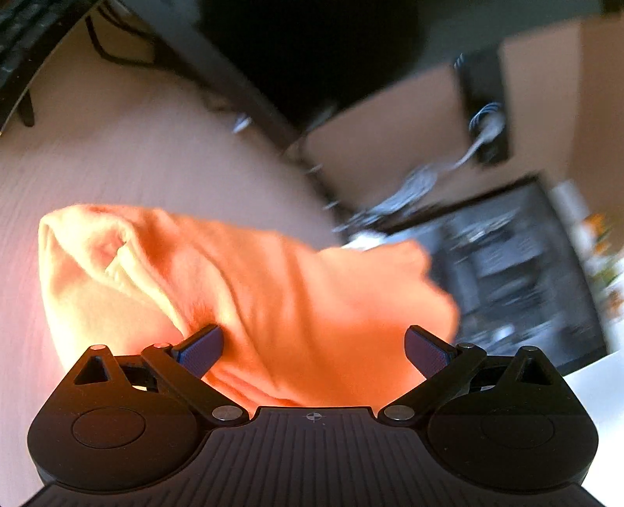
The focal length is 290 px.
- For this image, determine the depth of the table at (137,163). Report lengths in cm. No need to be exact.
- 18 cm
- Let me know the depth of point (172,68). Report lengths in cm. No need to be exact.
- 23 cm
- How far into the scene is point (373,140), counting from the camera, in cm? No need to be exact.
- 44 cm
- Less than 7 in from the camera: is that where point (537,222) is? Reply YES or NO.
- NO
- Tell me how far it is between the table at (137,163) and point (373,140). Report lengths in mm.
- 359 mm
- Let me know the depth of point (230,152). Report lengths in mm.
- 294 mm
